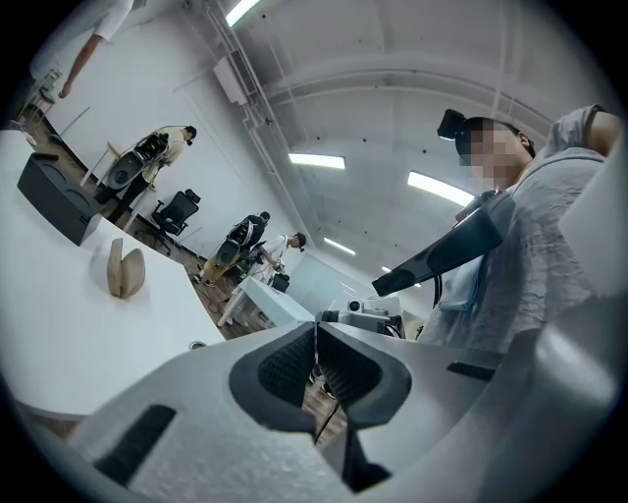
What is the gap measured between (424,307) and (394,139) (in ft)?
14.695

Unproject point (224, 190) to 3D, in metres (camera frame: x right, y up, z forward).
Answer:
(-2.012, 1.340, 2.867)

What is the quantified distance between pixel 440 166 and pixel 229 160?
157.76 inches

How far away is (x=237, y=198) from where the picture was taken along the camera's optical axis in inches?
126.17

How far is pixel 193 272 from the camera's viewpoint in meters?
2.225

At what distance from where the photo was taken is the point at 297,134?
9.283ft

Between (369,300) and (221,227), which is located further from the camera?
(221,227)

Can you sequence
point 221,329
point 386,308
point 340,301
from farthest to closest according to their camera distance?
point 340,301, point 221,329, point 386,308

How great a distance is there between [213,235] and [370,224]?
13.341 feet

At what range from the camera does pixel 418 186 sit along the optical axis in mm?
1569

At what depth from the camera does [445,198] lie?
56.11 inches

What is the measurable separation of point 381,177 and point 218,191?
3446mm

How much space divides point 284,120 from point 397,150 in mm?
2490

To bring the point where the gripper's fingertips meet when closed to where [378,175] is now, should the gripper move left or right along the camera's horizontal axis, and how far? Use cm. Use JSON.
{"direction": "right", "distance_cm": 127.1}

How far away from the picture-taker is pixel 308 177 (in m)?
3.849

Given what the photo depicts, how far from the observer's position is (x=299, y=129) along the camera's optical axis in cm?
269.1

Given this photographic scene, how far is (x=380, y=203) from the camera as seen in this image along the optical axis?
3229mm

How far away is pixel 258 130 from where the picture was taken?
2434mm

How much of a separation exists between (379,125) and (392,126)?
0.689 feet

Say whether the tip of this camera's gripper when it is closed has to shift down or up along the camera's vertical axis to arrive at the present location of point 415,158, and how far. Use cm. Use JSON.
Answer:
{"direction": "up", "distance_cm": 158.1}

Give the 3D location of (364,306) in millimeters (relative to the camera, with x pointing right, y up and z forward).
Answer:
(79, -89, 221)

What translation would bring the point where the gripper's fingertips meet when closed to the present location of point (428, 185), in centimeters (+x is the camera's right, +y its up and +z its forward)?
(138.0, 85.1, 135.7)

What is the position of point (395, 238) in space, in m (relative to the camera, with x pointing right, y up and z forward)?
(2.240, 0.333, 3.790)

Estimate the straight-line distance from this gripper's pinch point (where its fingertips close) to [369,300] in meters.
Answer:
0.145

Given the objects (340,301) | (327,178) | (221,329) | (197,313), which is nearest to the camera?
(197,313)

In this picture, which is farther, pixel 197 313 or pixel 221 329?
pixel 221 329
